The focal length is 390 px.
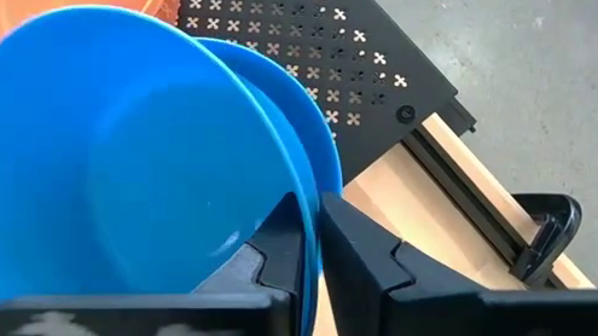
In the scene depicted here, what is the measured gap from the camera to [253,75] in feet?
0.438

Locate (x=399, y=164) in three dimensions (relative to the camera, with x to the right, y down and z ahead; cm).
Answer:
(9.0, -0.3, 35.9)

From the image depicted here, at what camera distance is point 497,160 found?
1.228 meters

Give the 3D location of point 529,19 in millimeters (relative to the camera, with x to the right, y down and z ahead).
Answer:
(750, -482, 1280)

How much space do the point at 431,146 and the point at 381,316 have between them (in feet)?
1.003

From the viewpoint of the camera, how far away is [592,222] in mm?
1216

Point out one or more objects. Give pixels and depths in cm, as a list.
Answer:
- blue bowl (128, 161): 14.5 cm

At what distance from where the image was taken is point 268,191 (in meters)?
0.133

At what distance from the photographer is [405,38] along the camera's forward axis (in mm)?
205

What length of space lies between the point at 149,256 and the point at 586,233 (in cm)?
141.1

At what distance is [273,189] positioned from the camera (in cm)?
13.2

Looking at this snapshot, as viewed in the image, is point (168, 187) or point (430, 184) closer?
point (168, 187)

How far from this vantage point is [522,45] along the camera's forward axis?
127.0 centimetres

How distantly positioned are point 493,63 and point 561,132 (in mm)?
295

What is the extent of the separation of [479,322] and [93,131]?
5.57 inches

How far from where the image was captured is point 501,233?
345 millimetres

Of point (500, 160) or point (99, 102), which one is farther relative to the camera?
point (500, 160)

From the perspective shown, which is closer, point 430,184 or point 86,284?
point 86,284
